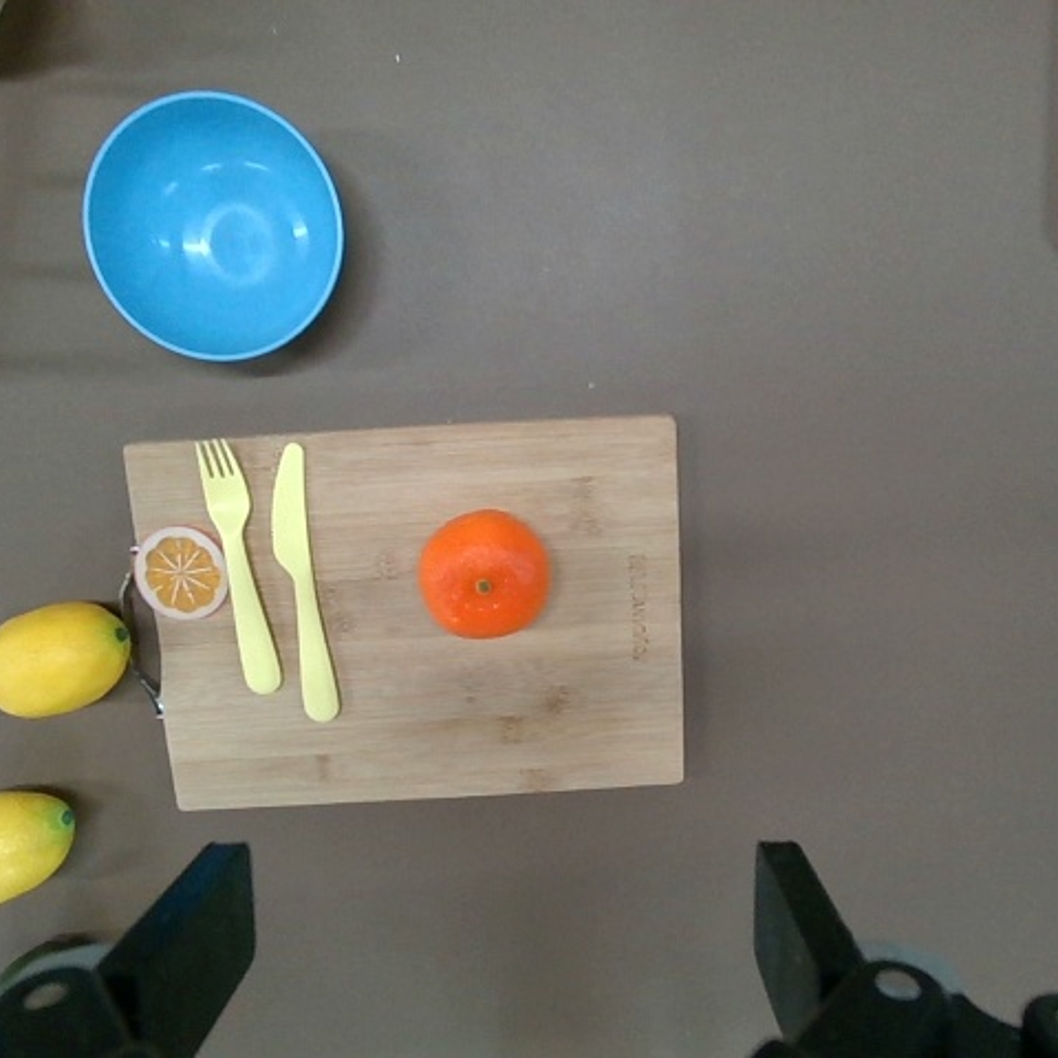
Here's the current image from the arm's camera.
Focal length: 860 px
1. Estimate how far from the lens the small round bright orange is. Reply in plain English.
From where the picture was taken, the small round bright orange is about 46.7 centimeters away.
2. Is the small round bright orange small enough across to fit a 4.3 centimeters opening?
No
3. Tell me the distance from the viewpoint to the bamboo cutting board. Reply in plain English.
The bamboo cutting board appears at a camera distance of 54.3 centimeters.
